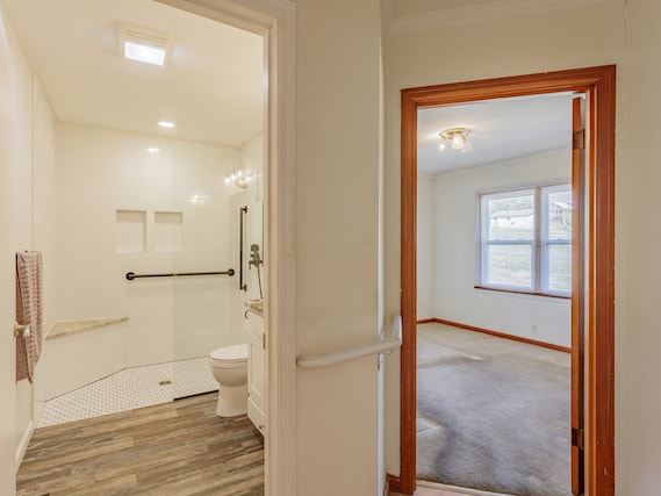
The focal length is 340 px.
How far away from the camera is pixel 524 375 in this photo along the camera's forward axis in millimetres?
3477

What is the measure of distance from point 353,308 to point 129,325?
3.19 metres

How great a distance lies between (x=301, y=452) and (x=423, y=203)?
5.03 metres

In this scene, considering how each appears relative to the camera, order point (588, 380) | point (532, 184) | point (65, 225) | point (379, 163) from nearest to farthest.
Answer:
1. point (379, 163)
2. point (588, 380)
3. point (65, 225)
4. point (532, 184)

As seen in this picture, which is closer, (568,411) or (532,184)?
(568,411)

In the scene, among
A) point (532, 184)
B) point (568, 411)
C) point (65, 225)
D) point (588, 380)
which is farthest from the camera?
point (532, 184)

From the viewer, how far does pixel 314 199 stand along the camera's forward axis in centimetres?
116

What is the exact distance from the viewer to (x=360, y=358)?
1.28m

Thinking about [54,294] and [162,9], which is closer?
[162,9]

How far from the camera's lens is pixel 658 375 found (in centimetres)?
143

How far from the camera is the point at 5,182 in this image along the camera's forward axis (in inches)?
46.3

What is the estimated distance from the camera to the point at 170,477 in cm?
186

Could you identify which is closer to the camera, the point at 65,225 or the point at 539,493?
the point at 539,493

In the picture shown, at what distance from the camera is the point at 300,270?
3.72ft

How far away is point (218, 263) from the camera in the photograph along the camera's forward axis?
388cm

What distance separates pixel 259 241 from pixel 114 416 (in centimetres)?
185

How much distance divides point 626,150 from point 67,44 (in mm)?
2987

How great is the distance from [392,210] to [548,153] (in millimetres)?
3633

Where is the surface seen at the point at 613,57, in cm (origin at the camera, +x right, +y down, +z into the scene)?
(127, -86, 154)

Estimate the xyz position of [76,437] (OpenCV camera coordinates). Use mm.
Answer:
(-1685, 1253, 2222)

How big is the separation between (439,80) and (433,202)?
14.0 feet

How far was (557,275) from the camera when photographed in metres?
4.42

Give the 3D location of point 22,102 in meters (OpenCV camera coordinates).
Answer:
(-1.83, -0.86, 1.99)
